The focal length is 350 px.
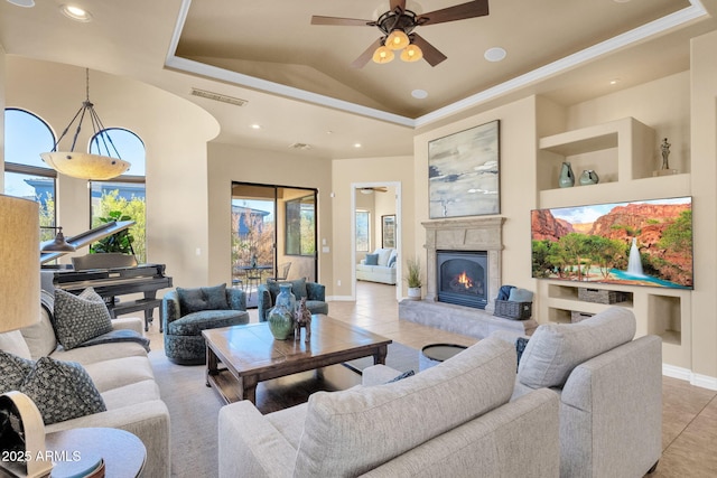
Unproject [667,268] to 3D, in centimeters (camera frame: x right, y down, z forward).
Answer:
(295, 28, 334)

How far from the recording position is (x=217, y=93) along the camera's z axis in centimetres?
416

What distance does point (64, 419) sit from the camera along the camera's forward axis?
1475 mm

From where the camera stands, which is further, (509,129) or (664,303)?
(509,129)

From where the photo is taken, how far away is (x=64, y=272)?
400cm

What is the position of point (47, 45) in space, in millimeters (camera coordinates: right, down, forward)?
(-2727, -1700, 3070)

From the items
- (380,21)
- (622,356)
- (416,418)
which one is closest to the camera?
(416,418)

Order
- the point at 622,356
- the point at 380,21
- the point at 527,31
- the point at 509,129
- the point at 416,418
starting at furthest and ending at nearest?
the point at 509,129 → the point at 527,31 → the point at 380,21 → the point at 622,356 → the point at 416,418

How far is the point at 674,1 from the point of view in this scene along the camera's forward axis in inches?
121

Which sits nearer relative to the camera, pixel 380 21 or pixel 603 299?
pixel 380 21

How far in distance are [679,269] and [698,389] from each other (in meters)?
1.05

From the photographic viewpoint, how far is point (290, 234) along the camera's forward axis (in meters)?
7.41

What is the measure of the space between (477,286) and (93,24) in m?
5.05

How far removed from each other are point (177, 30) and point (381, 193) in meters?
9.09

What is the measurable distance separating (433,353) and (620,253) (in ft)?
8.60

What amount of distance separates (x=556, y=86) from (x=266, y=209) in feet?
17.2

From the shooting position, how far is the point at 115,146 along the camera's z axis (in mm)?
6355

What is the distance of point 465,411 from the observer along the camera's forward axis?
3.57ft

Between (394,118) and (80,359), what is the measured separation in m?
4.70

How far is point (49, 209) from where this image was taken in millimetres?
5859

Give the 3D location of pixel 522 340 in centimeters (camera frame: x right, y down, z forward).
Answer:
(95, 59, 204)

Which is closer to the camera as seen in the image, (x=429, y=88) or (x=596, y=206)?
(x=596, y=206)

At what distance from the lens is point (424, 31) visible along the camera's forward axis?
12.7ft
